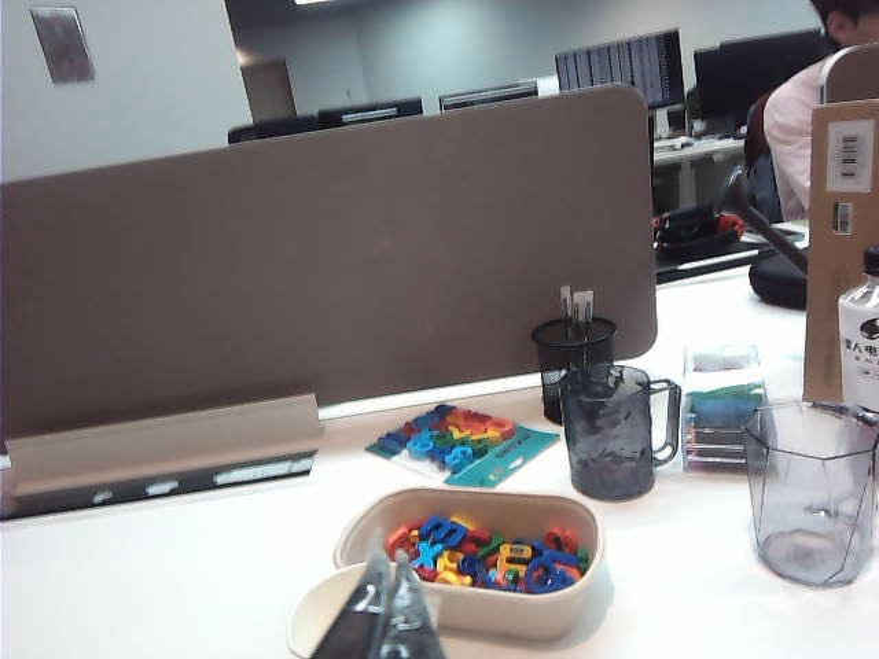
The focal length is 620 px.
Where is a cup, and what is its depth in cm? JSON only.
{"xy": [606, 397], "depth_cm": 51.5}
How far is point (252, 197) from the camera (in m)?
0.695
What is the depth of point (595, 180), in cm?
70.7
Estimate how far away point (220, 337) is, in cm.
74.4
